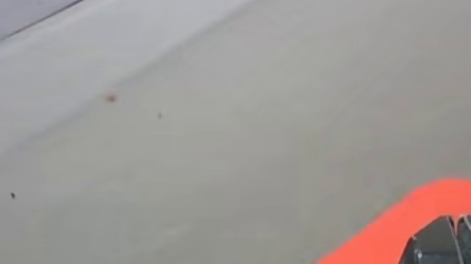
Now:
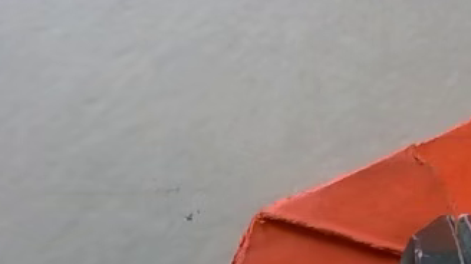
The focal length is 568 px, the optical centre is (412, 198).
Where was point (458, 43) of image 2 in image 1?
out of view
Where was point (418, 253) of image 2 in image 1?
on the gripper
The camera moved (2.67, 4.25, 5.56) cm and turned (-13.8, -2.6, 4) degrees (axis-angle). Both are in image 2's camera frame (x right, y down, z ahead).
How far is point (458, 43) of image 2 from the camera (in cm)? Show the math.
Same point in image 1: out of view, so can't triangulate
Depth by eye ≈ 13.7 cm
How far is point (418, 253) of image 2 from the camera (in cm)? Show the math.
Same point in image 1: it moves with the camera, so can't triangulate
Depth by eye ≈ 8.4 cm
